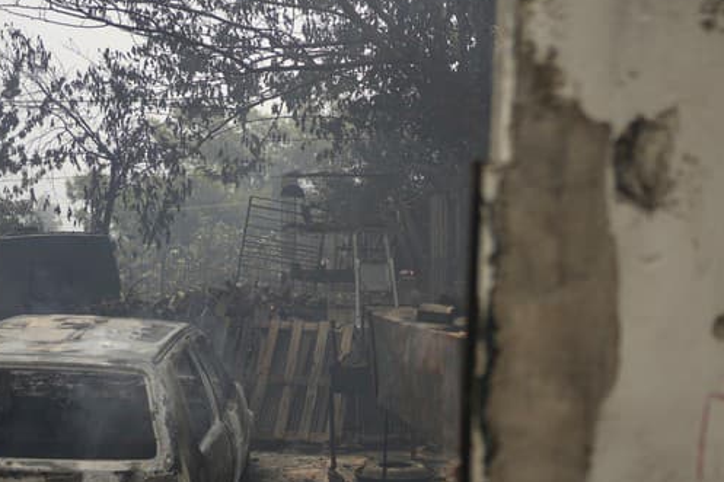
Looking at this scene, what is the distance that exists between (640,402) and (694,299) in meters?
0.28

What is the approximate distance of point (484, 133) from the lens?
39.9 ft

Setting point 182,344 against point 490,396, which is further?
point 182,344

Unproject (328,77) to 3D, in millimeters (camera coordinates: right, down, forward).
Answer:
(-384, -1902, 12419)

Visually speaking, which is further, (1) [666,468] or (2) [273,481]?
(2) [273,481]

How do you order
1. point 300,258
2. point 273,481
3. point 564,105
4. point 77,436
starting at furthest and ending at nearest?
point 300,258 → point 273,481 → point 77,436 → point 564,105

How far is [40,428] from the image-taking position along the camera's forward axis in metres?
6.48

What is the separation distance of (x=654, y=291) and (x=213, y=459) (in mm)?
3947

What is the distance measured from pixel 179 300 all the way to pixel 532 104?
454 inches

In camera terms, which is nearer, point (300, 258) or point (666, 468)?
point (666, 468)

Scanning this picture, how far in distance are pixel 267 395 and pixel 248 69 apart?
3.62m

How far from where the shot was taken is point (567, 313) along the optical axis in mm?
2434

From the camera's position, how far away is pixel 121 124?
46.1 feet

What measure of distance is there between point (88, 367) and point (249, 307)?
22.5ft

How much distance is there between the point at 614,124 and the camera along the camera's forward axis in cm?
244

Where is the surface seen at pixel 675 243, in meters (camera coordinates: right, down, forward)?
(0.74, 0.01, 2.45)

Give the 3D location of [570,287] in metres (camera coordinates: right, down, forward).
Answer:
(0.49, 0.11, 2.43)

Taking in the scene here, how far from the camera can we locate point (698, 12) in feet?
8.05

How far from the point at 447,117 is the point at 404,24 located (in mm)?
1208

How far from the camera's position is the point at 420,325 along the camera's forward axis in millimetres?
6846

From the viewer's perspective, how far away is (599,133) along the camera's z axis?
244cm

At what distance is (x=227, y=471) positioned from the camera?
6441 millimetres

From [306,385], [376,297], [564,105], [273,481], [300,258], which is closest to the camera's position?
[564,105]
